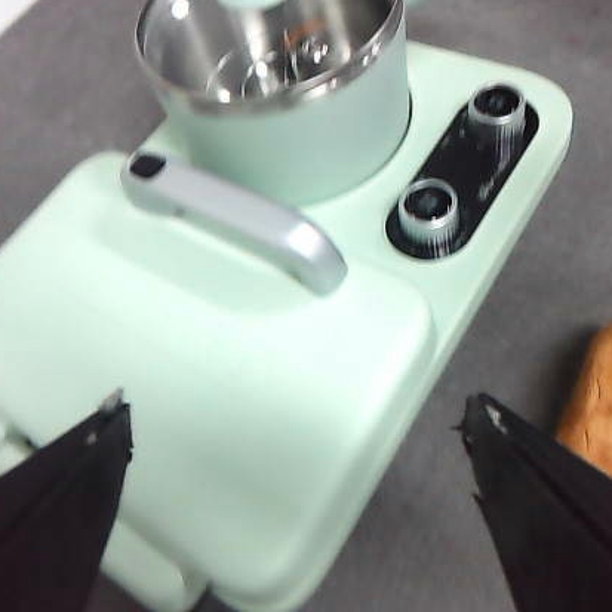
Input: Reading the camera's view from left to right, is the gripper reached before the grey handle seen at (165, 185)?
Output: no
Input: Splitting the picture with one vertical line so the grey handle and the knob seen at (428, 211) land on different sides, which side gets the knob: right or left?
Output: right
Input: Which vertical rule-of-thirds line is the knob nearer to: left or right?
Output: right
